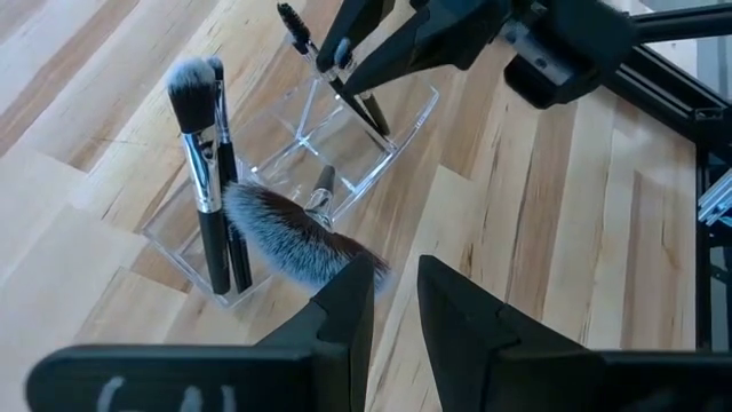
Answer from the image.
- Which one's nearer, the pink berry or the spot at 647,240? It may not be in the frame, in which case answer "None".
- None
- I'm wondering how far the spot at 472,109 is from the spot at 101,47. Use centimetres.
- about 30.4 cm
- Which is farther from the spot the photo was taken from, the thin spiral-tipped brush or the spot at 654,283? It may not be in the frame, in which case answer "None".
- the spot at 654,283
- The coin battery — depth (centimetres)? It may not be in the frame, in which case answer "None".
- None
